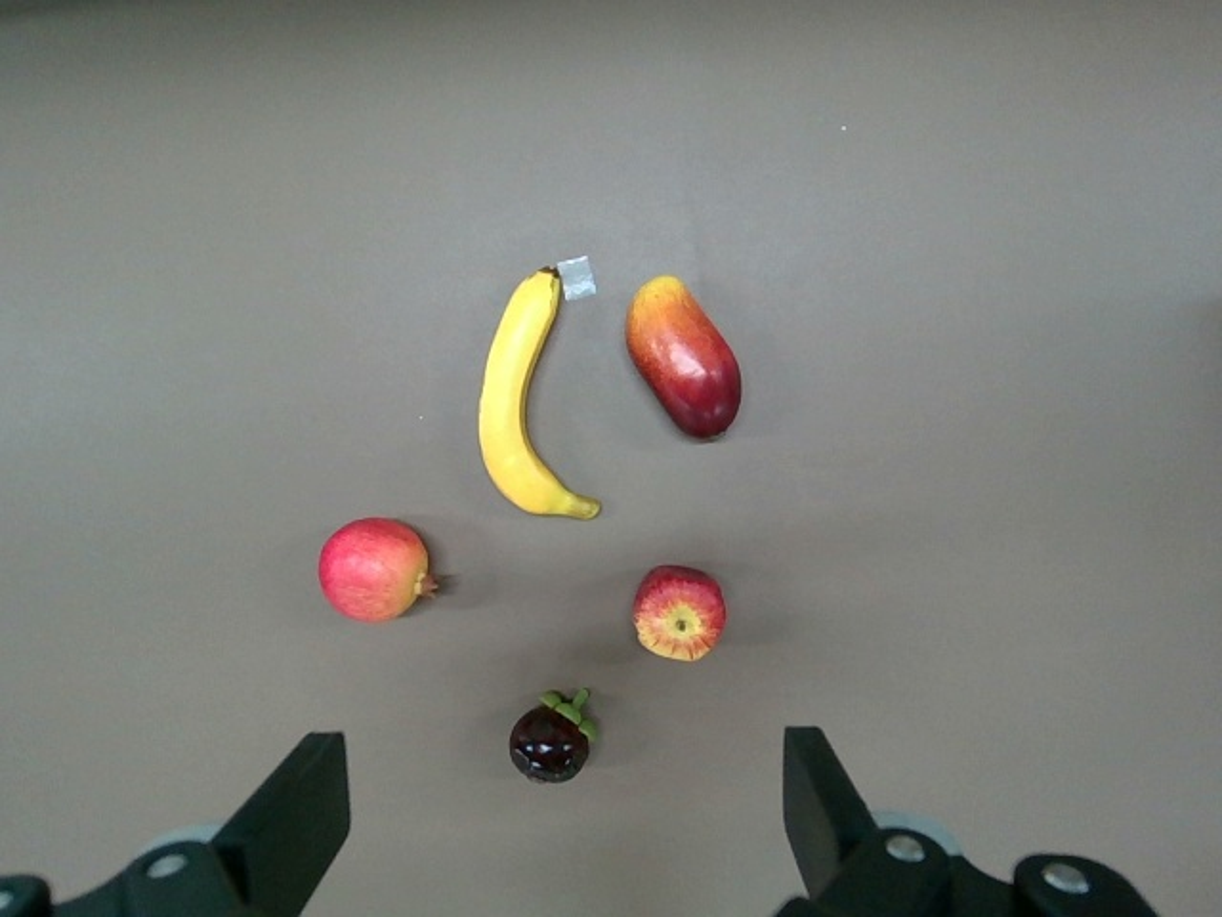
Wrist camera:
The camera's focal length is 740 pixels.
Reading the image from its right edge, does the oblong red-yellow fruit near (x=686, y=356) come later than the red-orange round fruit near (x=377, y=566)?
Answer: no
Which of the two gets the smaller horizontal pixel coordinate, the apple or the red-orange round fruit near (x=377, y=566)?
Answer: the red-orange round fruit
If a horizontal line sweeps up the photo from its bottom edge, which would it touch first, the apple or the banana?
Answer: the apple
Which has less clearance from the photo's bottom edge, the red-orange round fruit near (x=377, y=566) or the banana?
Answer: the red-orange round fruit
